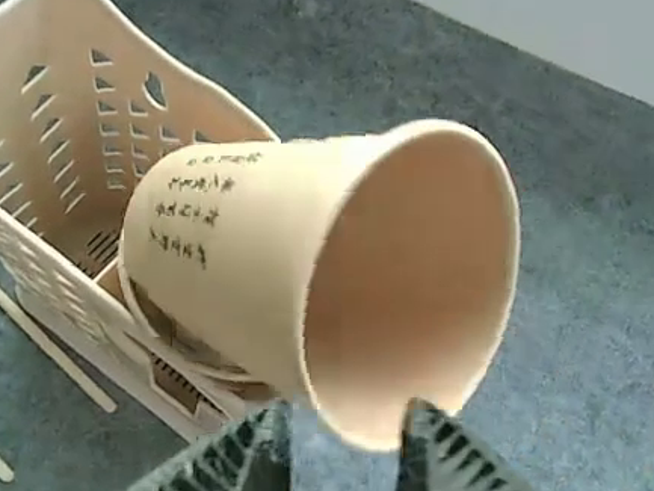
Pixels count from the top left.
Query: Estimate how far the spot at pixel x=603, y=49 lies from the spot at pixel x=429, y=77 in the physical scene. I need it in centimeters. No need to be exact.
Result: They're about 12 cm apart.
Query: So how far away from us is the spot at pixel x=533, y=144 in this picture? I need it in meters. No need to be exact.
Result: 0.45 m.
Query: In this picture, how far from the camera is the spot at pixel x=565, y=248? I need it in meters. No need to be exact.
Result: Looks like 0.42 m.
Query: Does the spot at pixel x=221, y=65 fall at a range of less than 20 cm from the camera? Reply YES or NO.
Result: NO
